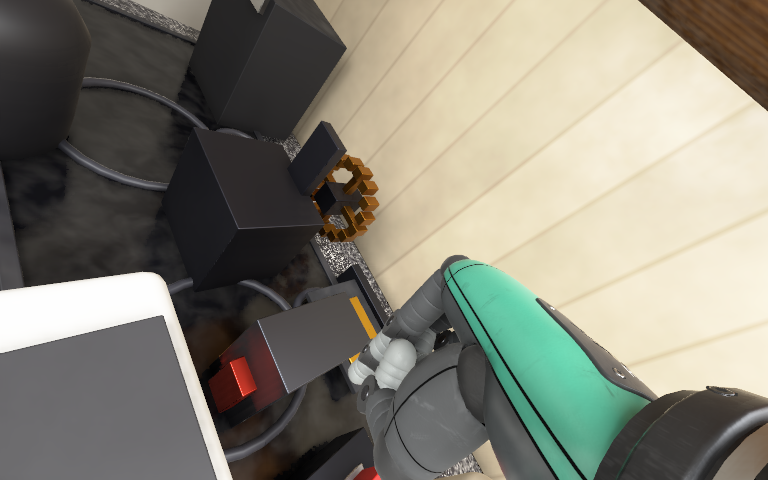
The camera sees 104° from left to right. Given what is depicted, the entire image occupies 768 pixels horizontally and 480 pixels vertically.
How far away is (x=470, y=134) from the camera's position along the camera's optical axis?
63.8cm

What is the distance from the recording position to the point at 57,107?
0.405m

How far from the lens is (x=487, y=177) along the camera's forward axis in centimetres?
62.5

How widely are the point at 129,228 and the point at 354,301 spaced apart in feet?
1.310

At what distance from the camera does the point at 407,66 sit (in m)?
0.711

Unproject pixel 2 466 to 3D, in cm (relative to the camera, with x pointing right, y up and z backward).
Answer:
(-22.1, -13.1, -17.5)

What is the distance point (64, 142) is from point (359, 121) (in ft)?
1.869

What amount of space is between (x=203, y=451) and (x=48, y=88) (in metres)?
0.467

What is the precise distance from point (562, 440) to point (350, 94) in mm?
880

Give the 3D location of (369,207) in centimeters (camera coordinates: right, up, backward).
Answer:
(-2.9, 6.4, -59.7)

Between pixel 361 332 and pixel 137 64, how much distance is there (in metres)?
0.764

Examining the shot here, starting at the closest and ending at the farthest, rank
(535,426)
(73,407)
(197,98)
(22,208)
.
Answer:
(535,426) → (73,407) → (22,208) → (197,98)

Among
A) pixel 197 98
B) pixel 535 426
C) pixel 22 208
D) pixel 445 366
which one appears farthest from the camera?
pixel 197 98

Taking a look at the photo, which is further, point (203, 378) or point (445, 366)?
point (203, 378)

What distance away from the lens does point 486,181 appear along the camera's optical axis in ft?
2.056

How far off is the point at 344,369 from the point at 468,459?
39.4 centimetres

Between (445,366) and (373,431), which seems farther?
(373,431)

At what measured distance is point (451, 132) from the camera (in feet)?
2.172

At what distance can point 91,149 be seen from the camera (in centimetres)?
49.6

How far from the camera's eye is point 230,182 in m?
0.420

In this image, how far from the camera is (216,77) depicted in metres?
0.716

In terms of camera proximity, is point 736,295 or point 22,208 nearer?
point 22,208

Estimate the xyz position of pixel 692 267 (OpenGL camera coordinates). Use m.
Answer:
(0.467, -0.042, -0.459)
